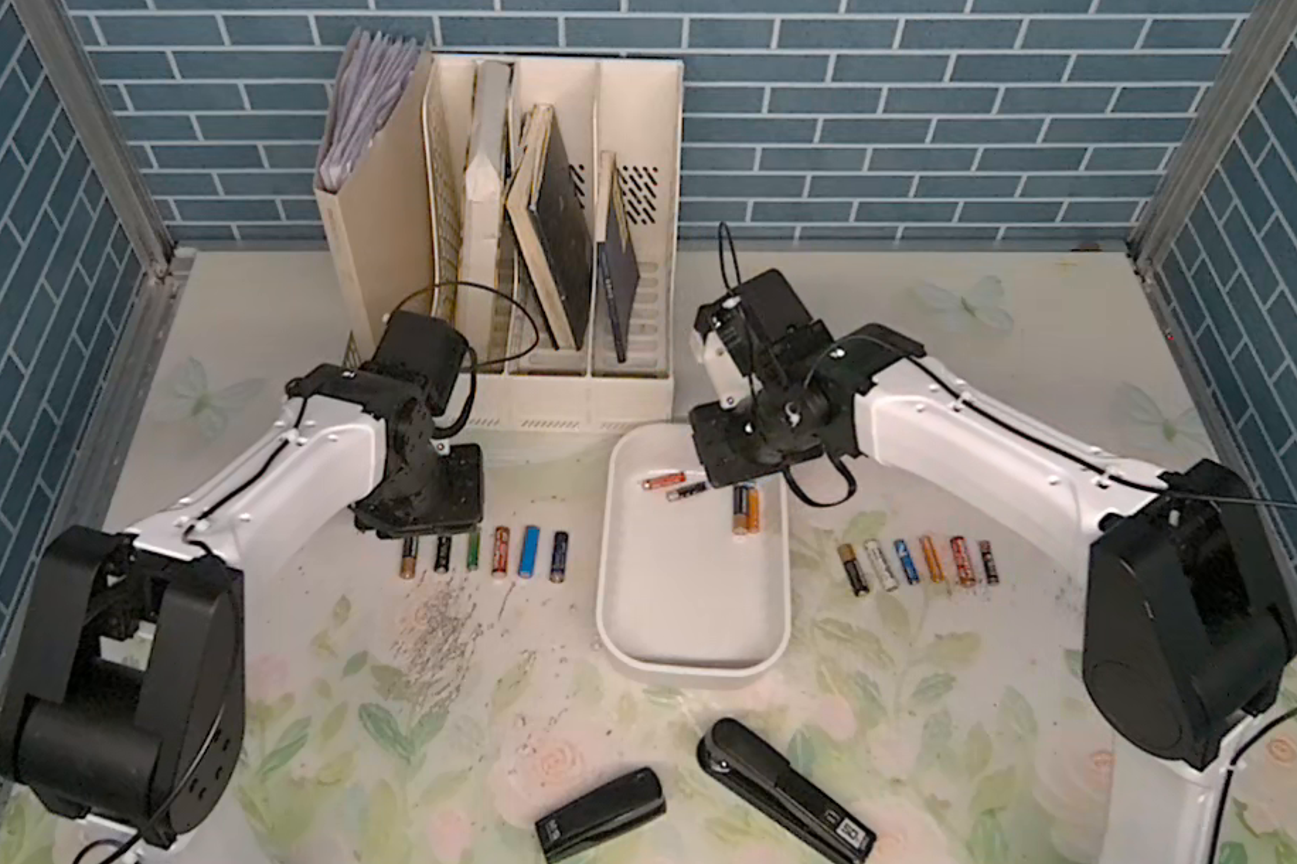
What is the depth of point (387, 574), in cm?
96.9
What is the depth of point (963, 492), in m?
0.608
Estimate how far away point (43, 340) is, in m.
1.036
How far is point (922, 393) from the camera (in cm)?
63.7
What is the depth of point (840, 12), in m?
1.037
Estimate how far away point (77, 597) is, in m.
0.477
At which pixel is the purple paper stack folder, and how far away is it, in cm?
(381, 67), 96.7 cm
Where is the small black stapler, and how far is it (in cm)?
(635, 799), 80.0 cm
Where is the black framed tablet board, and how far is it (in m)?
(550, 228), 0.993 m
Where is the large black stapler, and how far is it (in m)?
(728, 752), 0.810 m
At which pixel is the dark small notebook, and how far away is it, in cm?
(619, 274), 119.8 cm
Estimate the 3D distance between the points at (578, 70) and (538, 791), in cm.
65.9
